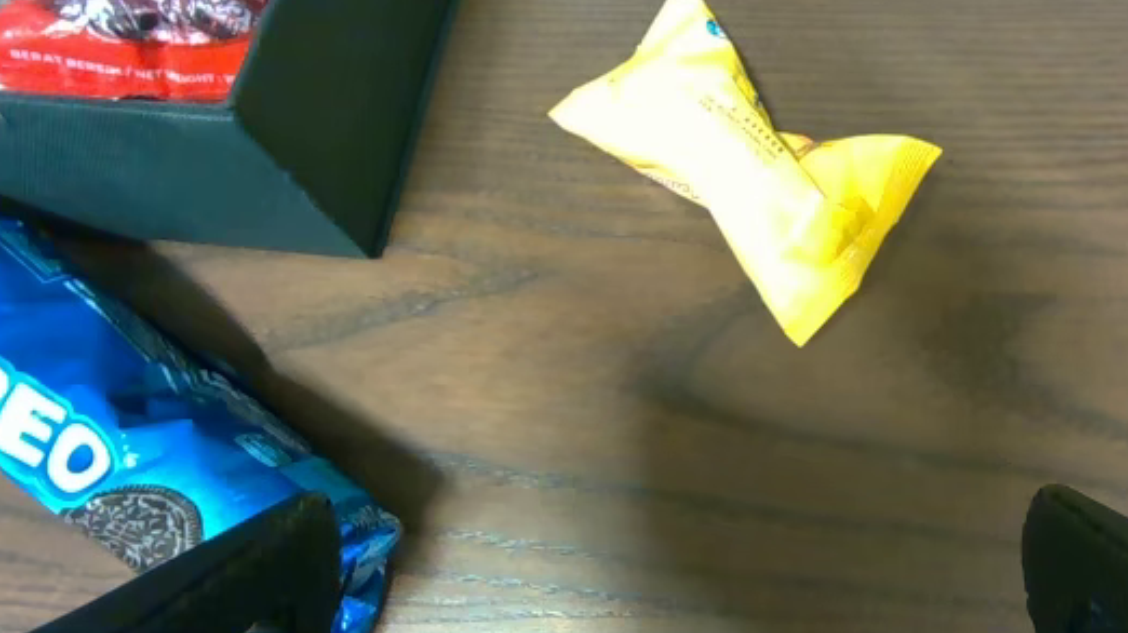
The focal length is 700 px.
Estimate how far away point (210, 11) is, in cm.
20.5
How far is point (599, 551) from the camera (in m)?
0.190
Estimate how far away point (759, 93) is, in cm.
24.8
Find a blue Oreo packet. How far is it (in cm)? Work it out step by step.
Location: (130, 439)
Opposite edges: (95, 538), (219, 375)
Size in pixels = sqrt((219 - 95)^2 + (538 - 375)^2) = 205 px
Real size: about 4.9 cm
Distance from the camera = focal length * real size / size in pixels = 700 * 4.9 / 205 = 16.7 cm
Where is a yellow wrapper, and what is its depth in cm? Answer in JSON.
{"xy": [802, 199], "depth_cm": 18.6}
